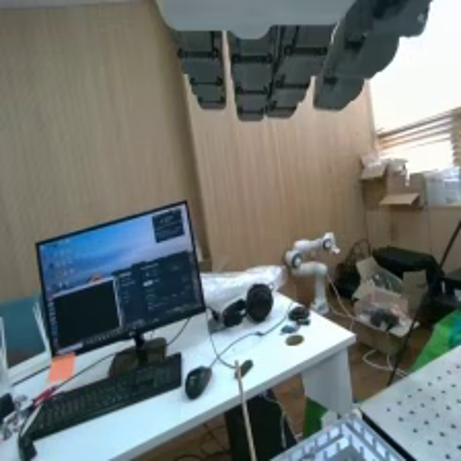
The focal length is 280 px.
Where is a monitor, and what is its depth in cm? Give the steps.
Pixel: (124, 282)
Endpoints: (42, 302), (196, 259)
Apparent span = sqrt((196 - 42)**2 + (302 - 259)**2) = 160 px
Real span ~ 54.5 cm
Distance = focal length * real span / apparent span = 280 * 54.5 / 160 = 95.4 cm
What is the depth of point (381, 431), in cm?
45.9
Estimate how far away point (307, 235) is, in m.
3.02
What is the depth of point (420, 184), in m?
2.84
